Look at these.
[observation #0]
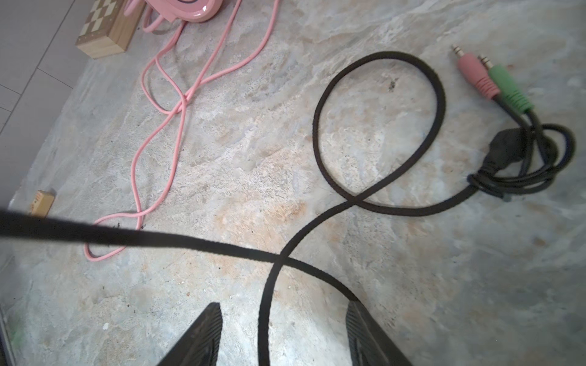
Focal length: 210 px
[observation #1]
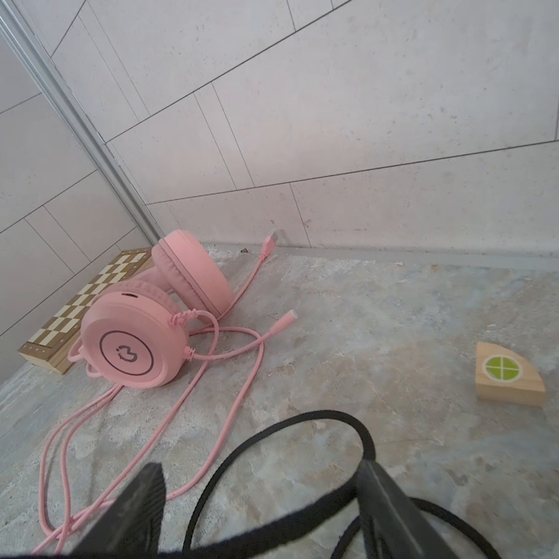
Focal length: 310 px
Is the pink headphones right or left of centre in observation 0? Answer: Left.
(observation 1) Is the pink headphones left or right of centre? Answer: Left.
